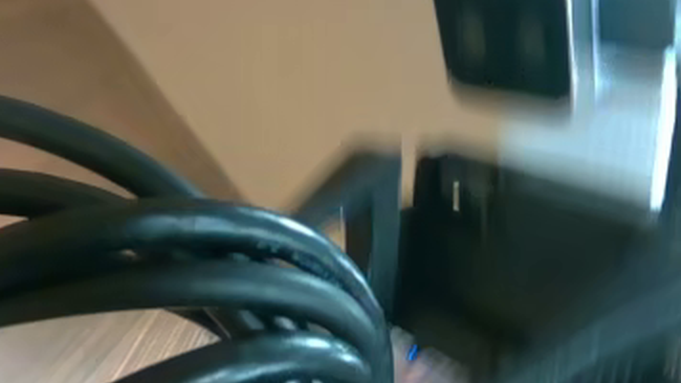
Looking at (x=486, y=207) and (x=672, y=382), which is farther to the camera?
(x=486, y=207)

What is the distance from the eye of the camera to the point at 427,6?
0.741 metres

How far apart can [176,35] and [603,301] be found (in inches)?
29.25

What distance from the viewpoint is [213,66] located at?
796 millimetres

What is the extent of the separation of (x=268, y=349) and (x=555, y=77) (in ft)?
0.388

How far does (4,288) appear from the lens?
6.6 centimetres

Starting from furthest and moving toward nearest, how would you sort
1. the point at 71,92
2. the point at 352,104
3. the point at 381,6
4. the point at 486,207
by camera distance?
the point at 352,104, the point at 381,6, the point at 71,92, the point at 486,207

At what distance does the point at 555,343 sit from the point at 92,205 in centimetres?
8.5

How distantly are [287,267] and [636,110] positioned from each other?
0.387 ft

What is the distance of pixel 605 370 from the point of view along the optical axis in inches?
4.72

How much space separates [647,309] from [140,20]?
2.519 ft

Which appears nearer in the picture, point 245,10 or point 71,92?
point 71,92

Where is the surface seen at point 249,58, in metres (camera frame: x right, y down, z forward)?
(-0.113, -0.163, 0.787)

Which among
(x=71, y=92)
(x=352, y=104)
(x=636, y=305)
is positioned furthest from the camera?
(x=352, y=104)

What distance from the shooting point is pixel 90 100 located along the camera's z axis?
2.241 ft

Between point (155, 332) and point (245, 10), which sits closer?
point (155, 332)

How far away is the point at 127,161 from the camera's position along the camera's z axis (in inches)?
3.20

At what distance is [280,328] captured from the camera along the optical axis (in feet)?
0.243

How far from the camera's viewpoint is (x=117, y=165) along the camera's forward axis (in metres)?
0.081

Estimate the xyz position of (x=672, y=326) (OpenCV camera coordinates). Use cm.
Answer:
(6.6, 2.7, 12.1)

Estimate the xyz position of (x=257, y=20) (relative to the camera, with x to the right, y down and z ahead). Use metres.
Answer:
(-0.100, -0.204, 0.766)

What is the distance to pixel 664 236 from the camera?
13.3 centimetres

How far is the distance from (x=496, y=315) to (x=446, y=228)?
0.109 ft
